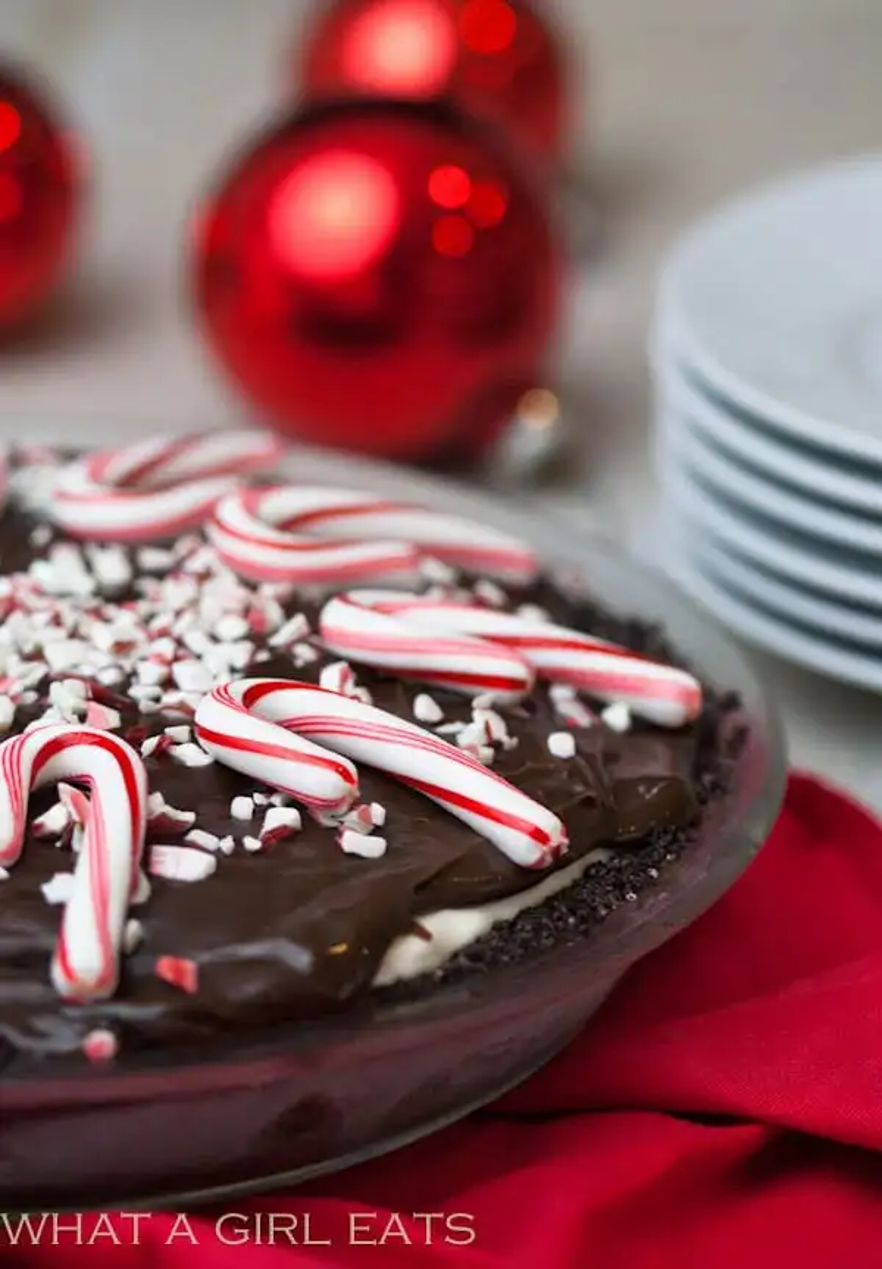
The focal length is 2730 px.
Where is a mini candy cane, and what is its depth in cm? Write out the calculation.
Location: (529, 644)
Opposite edges: (330, 603), (700, 694)
Size in pixels = √((700 − 330)² + (694 − 603)²) = 381 px
Physical size ≈ 5.7 cm
Distance from the camera = focal length × physical size / size in pixels = 2730 × 5.7 / 381 = 40.8 cm
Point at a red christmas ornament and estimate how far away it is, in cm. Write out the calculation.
Location: (379, 278)
Opposite edges: (241, 158), (518, 399)
Size in pixels = √((518 − 241)² + (399 − 158)²) = 367 px
Physical size ≈ 7.0 cm
Distance from the camera = focal length × physical size / size in pixels = 2730 × 7.0 / 367 = 52.1 cm
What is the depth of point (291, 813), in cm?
36.7
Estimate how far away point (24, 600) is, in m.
0.410
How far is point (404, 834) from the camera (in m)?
0.368
